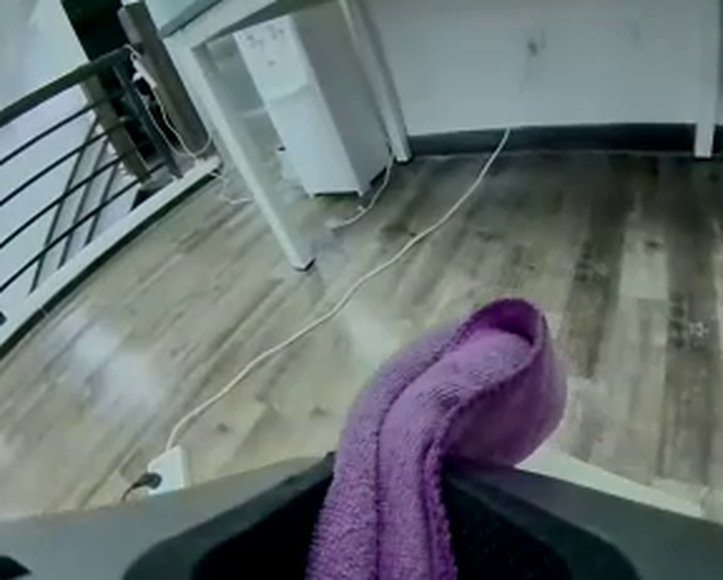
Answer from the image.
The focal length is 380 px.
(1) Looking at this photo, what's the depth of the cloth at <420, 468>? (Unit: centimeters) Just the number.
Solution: 9.3
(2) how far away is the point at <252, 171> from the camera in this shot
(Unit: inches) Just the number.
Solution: 37.3
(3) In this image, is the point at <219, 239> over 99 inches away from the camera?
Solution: no
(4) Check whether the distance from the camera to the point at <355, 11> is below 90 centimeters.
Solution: no
